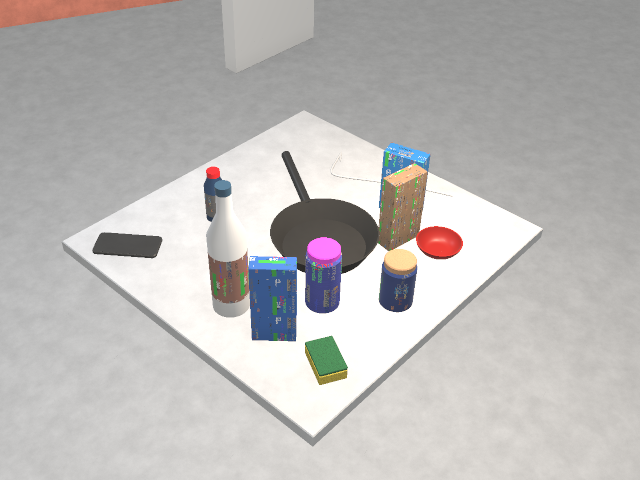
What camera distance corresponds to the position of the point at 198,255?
5.565ft

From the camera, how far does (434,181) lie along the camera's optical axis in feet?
6.323

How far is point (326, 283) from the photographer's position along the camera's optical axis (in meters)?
1.508

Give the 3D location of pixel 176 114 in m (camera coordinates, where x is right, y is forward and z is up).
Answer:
(-0.615, 3.321, 0.538)

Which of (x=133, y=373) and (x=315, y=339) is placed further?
(x=133, y=373)

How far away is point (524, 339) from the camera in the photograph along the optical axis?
236.7 cm

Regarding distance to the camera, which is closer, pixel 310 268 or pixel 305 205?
pixel 310 268

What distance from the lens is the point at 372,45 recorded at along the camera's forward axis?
3.861 meters

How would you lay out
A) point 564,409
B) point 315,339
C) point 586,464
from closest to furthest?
1. point 315,339
2. point 586,464
3. point 564,409

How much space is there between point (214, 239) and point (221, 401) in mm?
859

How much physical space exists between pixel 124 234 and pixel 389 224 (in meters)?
0.591

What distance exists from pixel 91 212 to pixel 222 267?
148.0 cm

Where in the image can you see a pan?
(322, 224)

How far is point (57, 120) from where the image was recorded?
10.705ft

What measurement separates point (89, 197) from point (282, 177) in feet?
3.951

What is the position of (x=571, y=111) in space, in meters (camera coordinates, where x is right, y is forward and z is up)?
(1.108, 3.413, 0.566)

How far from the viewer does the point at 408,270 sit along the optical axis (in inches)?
59.13

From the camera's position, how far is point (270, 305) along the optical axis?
1446 millimetres

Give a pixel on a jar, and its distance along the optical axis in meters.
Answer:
[323, 275], 1.493 meters
